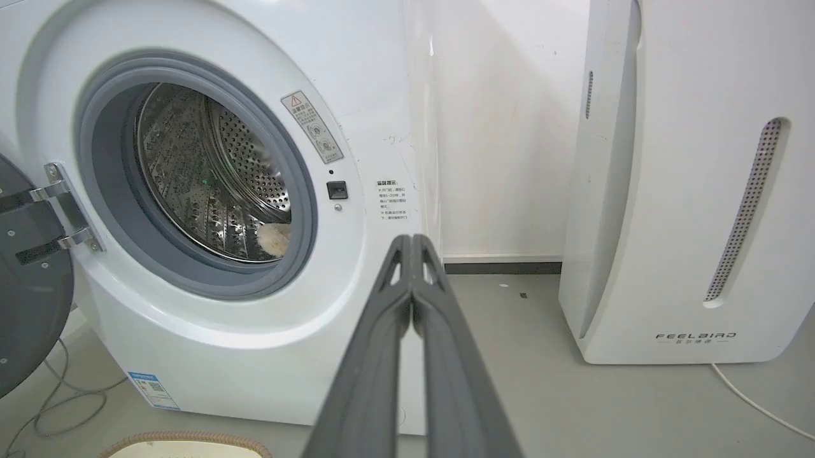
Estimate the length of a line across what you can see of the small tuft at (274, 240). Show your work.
Actual span: about 6.0 cm
Edges: (274, 223), (274, 256)
Span in pixels = 256 - 223 = 33 px
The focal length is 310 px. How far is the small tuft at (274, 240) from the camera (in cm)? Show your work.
Distance from the camera = focal length * actual span / span in pixels = 310 * 6.0 / 33 = 56.4 cm
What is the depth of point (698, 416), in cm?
53.7
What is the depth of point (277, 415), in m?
0.582
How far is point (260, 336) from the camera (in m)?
0.498
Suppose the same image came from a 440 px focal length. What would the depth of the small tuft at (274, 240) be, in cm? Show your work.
Distance from the camera = focal length * actual span / span in pixels = 440 * 6.0 / 33 = 80.0 cm
